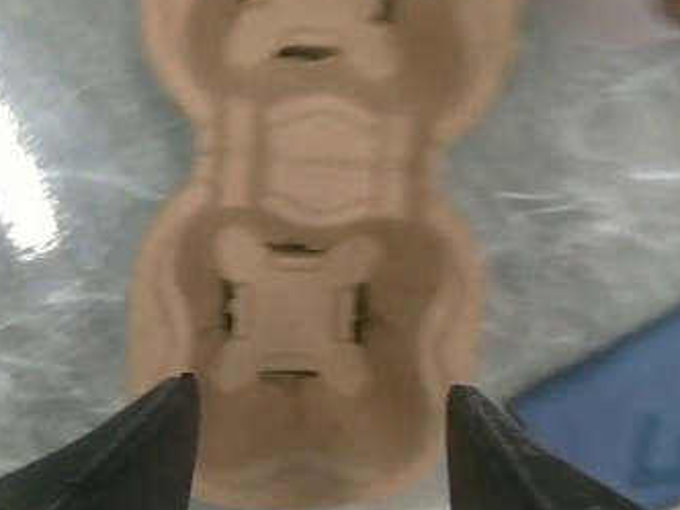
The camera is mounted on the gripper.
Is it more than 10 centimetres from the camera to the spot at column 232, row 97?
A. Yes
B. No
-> A
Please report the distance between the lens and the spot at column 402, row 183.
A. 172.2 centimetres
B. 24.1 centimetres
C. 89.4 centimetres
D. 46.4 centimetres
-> B
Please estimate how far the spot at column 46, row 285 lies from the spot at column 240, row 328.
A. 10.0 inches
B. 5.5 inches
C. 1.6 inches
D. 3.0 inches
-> D
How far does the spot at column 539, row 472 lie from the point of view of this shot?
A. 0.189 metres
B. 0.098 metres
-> B
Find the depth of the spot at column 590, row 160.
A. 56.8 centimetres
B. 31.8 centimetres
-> B
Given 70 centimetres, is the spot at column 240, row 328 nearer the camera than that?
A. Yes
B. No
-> A
